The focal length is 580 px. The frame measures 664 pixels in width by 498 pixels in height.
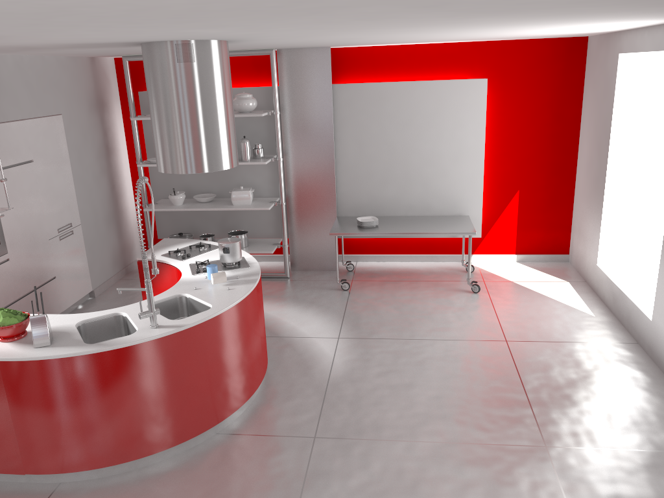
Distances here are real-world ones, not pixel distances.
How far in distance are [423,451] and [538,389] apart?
1191mm

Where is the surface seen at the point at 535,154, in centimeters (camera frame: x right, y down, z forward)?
(238, -111, 673)

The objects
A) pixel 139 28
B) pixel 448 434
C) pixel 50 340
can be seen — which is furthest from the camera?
pixel 448 434

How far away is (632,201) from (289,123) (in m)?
3.73

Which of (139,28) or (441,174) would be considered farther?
(441,174)

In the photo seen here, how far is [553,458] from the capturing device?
11.7 ft

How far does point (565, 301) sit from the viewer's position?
589 centimetres

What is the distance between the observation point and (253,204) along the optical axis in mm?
6575

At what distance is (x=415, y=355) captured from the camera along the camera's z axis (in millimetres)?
4916

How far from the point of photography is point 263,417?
4.13m

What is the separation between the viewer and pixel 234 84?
6895 mm

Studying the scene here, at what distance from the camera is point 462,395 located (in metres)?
4.30

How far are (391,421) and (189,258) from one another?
2.15m

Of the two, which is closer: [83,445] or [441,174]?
[83,445]

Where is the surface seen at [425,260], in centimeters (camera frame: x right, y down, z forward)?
(118, 15, 725)

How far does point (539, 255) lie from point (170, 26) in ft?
18.0

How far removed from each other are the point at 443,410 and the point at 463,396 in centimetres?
25

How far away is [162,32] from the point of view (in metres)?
3.24

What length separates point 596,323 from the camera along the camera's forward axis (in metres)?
5.37

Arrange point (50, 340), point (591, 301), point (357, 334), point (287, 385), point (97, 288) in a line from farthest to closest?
1. point (97, 288)
2. point (591, 301)
3. point (357, 334)
4. point (287, 385)
5. point (50, 340)

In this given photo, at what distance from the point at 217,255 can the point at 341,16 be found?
2.69 m

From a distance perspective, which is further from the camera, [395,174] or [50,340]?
[395,174]

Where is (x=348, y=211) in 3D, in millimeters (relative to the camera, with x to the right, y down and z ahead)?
(198, -454, 6888)
